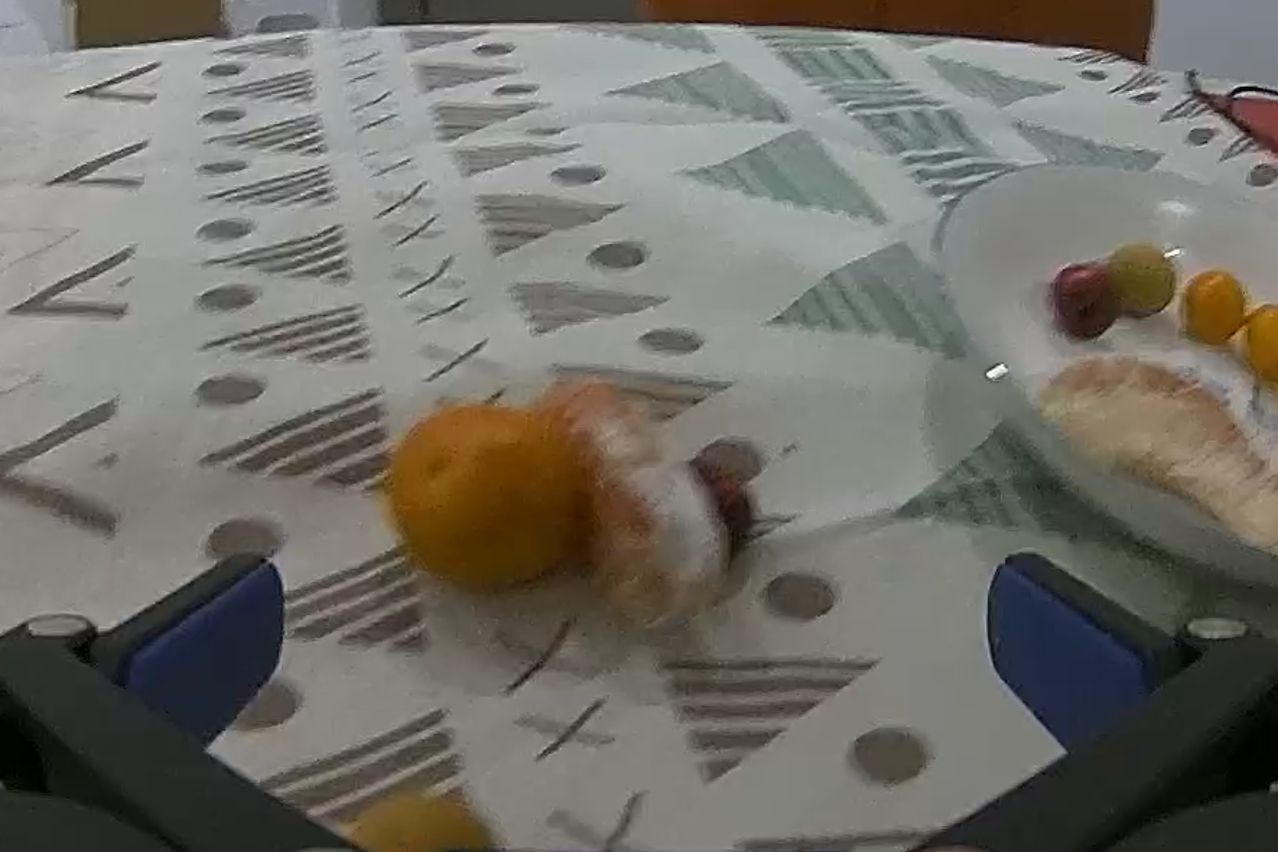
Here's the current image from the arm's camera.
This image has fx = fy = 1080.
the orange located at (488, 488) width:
0.042 m
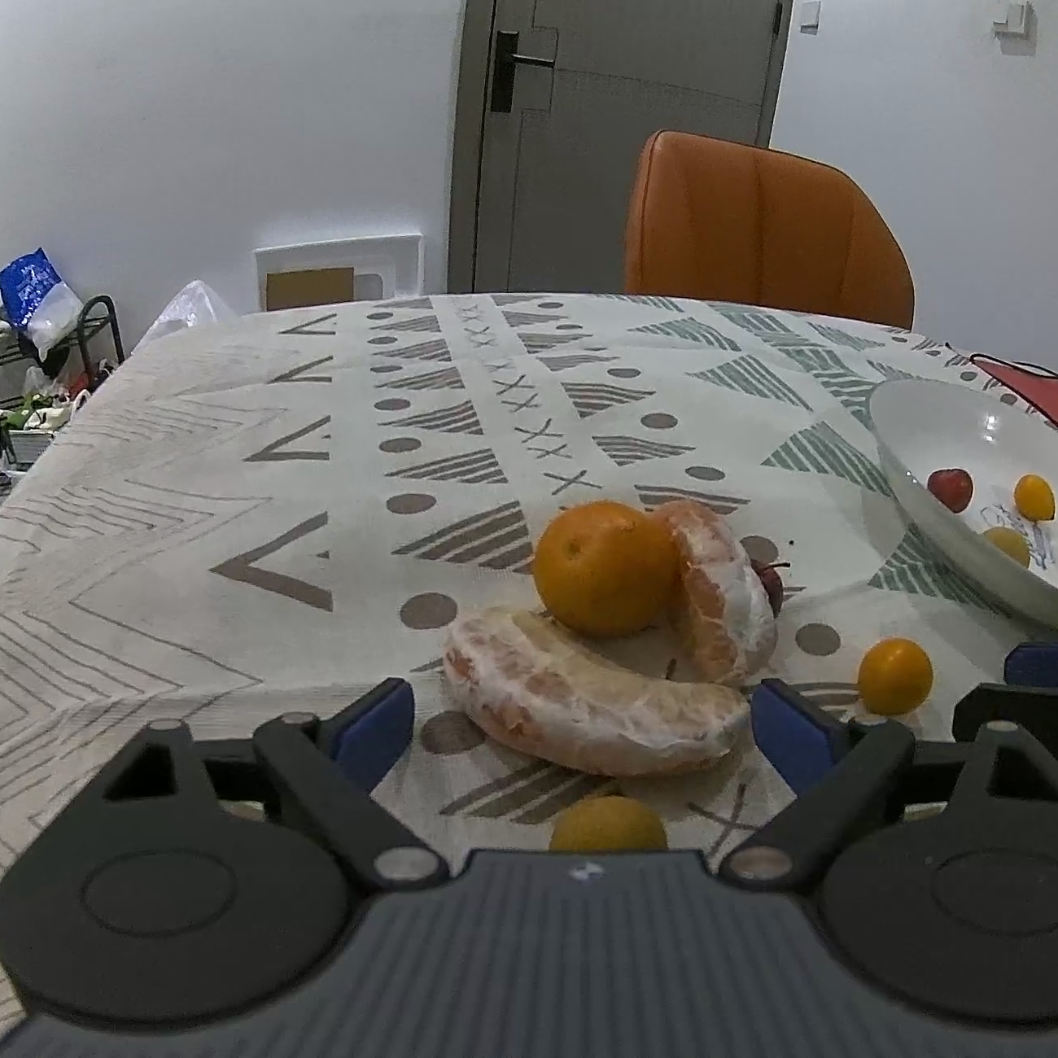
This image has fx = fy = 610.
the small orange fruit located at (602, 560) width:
0.041 m
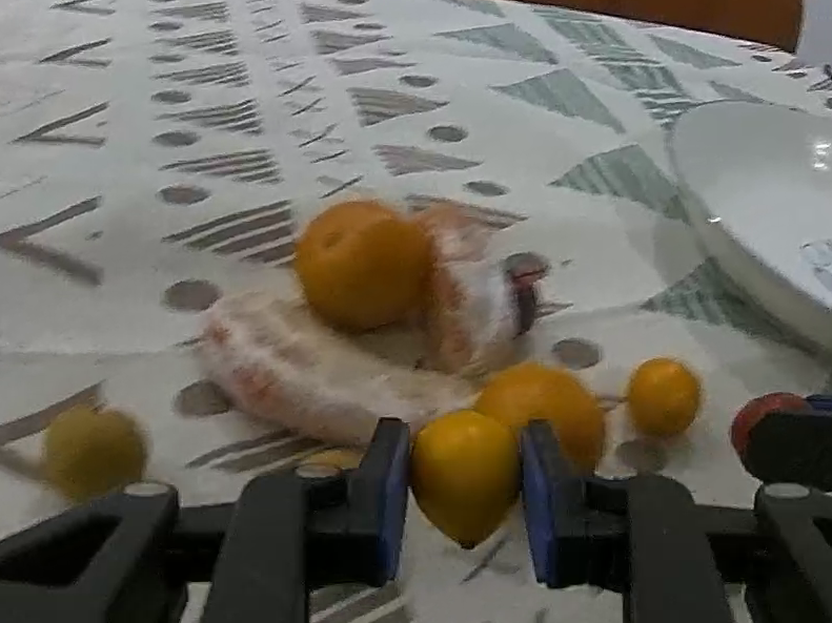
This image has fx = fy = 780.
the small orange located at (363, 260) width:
0.042 m
